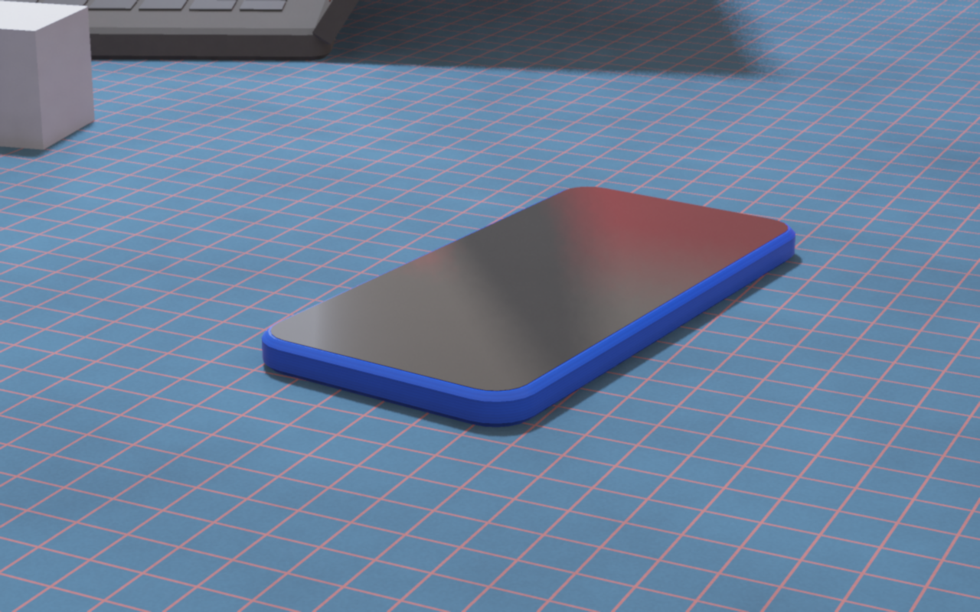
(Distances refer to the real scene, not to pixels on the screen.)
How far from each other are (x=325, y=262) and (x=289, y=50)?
23.0 cm

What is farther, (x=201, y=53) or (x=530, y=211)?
(x=201, y=53)

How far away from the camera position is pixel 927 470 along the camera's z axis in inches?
16.39

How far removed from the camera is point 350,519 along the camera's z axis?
393 mm

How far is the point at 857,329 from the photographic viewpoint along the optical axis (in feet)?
1.616

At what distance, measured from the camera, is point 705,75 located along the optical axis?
735mm

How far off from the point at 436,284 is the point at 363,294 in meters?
0.019

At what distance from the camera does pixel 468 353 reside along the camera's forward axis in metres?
0.453

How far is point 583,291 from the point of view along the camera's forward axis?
0.492 meters

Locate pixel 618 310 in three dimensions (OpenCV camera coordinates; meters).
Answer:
(0.030, 0.001, 0.480)

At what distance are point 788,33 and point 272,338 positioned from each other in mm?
394

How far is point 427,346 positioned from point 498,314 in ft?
0.085

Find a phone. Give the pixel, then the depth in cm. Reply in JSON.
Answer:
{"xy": [528, 304], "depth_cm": 48.3}

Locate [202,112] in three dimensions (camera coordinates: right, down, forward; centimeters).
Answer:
(-9.5, -6.4, 68.2)

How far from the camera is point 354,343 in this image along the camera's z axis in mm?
458

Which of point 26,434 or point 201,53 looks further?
point 201,53

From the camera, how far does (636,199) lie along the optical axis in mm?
563

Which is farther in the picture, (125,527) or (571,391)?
(571,391)
